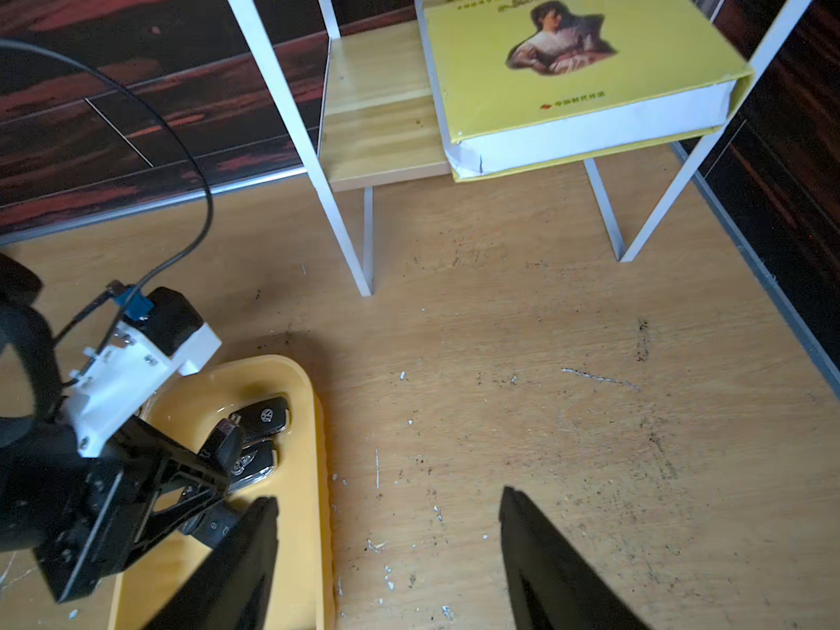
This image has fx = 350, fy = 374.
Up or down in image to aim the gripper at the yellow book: up
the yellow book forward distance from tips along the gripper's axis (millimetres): 200
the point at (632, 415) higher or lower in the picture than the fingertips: higher
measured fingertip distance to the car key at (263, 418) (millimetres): 289
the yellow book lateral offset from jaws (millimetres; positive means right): +119
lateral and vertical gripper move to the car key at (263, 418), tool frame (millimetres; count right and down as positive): (-119, +160)
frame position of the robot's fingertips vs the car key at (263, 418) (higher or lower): lower
